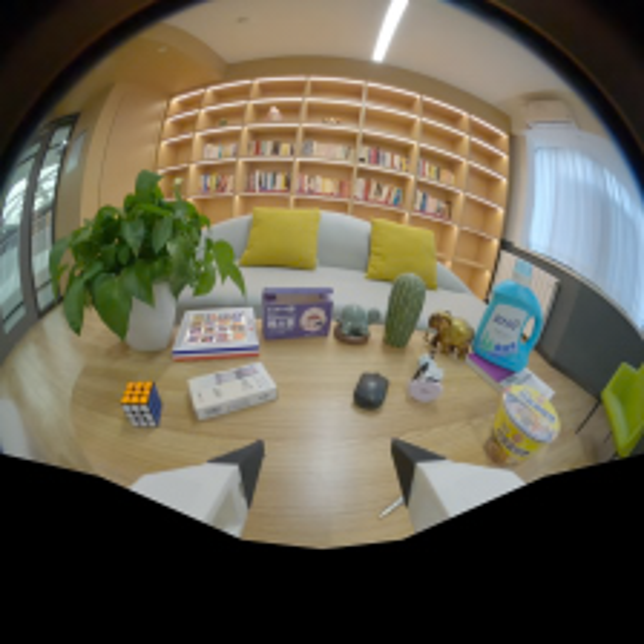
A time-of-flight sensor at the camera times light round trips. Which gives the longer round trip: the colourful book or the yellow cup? The colourful book
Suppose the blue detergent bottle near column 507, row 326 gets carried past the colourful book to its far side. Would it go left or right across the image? Left
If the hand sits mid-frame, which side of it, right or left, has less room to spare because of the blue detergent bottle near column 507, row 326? Right
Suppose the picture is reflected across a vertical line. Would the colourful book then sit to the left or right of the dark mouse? Right
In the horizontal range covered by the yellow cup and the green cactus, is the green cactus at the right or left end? Left
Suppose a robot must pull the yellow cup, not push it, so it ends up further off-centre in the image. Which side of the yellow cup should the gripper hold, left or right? Right
